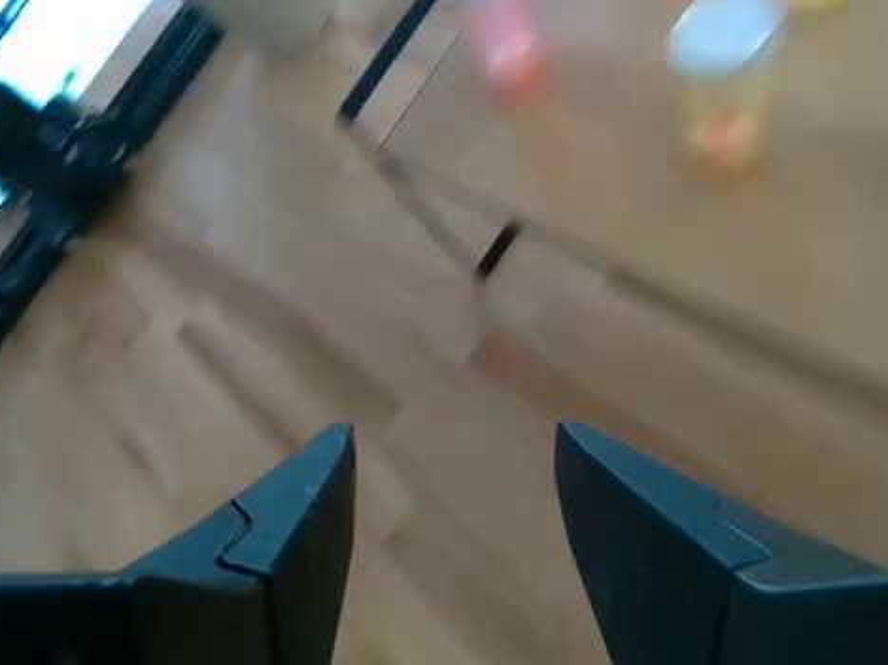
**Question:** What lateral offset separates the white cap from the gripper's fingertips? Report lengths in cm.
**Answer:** Right 8.0 cm

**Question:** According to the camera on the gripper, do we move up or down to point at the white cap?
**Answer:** Up

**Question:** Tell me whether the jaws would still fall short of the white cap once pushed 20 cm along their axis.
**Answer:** No

